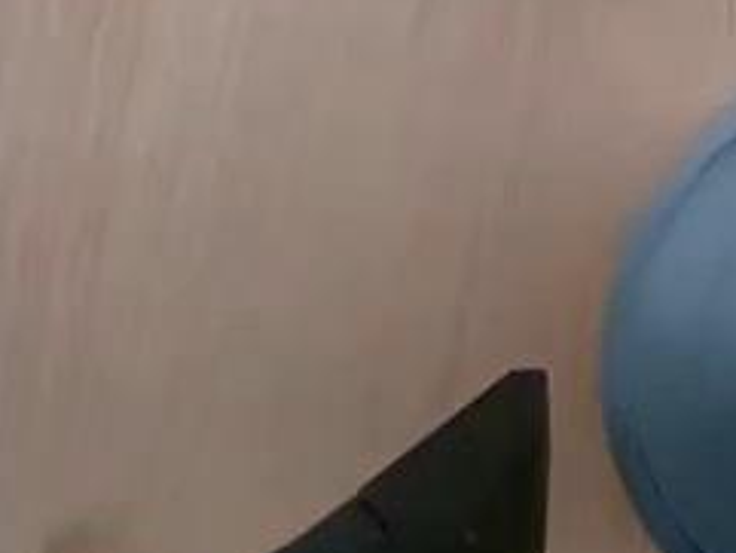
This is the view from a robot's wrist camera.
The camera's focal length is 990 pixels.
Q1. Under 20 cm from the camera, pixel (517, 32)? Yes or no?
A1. yes

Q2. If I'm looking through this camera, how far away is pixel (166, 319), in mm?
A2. 133

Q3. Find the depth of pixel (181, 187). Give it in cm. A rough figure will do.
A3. 13

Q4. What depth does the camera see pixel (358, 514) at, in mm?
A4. 73

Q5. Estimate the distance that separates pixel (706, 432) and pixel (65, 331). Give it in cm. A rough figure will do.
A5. 8

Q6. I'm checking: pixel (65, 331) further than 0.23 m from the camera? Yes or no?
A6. no

